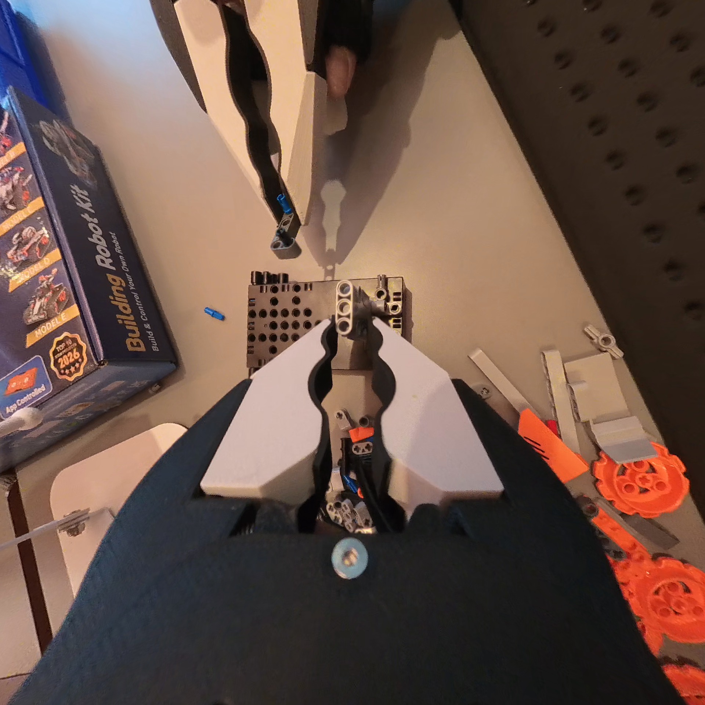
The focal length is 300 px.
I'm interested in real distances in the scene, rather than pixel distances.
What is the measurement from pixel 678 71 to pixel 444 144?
0.11m

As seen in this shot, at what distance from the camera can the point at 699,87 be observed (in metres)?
0.15

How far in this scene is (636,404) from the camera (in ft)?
0.55

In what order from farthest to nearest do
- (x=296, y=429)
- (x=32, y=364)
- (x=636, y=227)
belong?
(x=32, y=364) > (x=636, y=227) > (x=296, y=429)

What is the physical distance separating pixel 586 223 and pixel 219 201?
253 mm

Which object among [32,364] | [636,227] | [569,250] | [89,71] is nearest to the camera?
[636,227]

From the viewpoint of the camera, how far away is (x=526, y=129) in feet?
0.58

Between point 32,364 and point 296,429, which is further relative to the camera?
point 32,364

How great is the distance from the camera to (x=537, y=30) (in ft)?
0.55

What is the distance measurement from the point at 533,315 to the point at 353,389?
0.403ft

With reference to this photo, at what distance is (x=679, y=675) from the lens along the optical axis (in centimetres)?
15.0

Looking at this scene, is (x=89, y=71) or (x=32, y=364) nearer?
(x=32, y=364)

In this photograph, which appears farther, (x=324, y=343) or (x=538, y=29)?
(x=538, y=29)

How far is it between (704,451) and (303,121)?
251 mm

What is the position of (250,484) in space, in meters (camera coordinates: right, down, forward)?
(-0.022, 0.029, 0.064)

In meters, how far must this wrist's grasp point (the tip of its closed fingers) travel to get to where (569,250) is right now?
0.14

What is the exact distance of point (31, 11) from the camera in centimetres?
29.6

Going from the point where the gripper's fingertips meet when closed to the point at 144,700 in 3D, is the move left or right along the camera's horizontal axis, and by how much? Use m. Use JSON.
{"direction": "left", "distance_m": 0.026}

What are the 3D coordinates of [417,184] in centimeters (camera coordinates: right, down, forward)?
(4.4, -11.3, 20.0)

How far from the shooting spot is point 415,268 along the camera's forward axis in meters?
0.20

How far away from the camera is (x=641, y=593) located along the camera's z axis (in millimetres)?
154

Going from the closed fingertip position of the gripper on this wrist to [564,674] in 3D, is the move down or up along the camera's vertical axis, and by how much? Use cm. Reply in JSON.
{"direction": "down", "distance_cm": 5.7}

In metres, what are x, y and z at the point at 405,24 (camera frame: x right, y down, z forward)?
(0.037, -0.226, 0.204)

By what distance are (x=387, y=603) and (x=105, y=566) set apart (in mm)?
49

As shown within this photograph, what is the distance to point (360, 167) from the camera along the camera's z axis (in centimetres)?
21.0

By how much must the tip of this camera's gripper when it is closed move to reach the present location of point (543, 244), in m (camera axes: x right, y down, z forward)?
(0.116, -0.050, 0.028)

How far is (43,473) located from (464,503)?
385 millimetres
